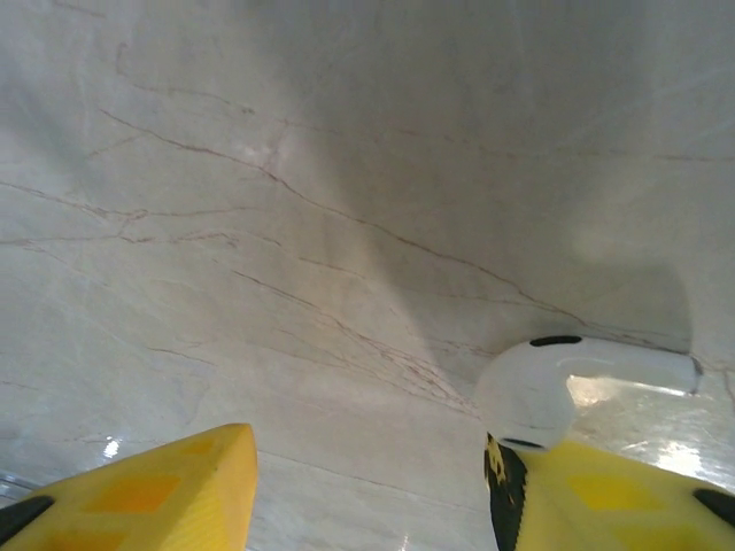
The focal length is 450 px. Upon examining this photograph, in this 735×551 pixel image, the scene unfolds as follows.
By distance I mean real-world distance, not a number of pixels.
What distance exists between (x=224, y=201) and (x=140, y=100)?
0.019m

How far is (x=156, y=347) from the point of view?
11.1 centimetres

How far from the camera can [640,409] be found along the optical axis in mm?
79

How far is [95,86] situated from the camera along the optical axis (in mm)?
68

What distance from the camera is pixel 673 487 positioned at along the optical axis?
63 mm

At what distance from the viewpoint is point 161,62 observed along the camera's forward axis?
0.207 ft

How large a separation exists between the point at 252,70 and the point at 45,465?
222 millimetres

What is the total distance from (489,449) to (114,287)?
0.087 meters

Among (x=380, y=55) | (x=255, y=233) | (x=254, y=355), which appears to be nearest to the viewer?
(x=380, y=55)

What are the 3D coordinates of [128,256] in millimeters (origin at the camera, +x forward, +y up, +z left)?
(92, 4, 48)

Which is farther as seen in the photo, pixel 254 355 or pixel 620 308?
pixel 254 355

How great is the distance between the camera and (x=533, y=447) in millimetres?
76

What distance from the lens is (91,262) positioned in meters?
0.097

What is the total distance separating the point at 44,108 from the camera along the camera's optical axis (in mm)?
74

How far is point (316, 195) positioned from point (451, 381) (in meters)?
0.046

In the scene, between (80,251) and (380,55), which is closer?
(380,55)

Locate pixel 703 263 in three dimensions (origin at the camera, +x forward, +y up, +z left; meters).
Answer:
(0.060, 0.002, -0.046)

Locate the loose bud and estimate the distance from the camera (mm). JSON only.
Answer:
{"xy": [531, 388], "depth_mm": 75}
